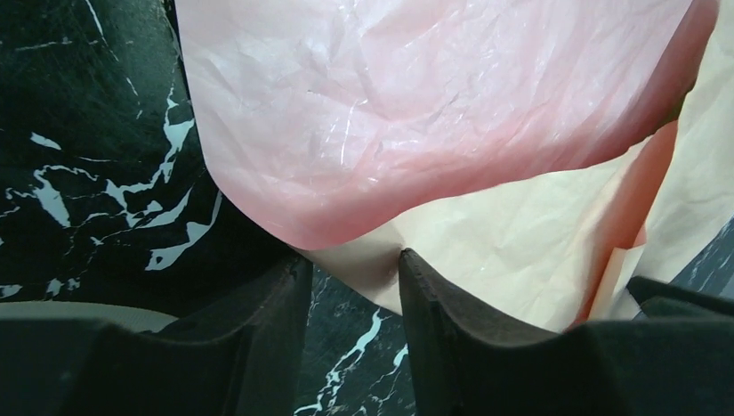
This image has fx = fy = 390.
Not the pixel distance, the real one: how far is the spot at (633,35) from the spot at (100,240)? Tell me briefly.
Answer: Straight line: 27.7 centimeters.
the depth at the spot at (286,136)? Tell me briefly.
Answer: Roughly 12.7 centimeters.
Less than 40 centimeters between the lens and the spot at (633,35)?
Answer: Yes
